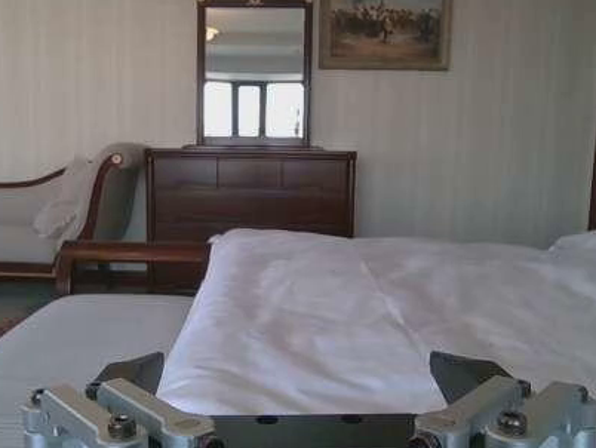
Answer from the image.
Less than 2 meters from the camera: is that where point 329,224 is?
no

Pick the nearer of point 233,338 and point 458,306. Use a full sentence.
In the depth comparison of point 233,338 and point 458,306, the closer one is point 233,338.

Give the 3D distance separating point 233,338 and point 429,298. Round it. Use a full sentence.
The straight-line distance between point 233,338 and point 429,298 is 0.38 meters.

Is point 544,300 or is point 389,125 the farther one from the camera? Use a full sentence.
Of point 544,300 and point 389,125, the one farther from the camera is point 389,125.

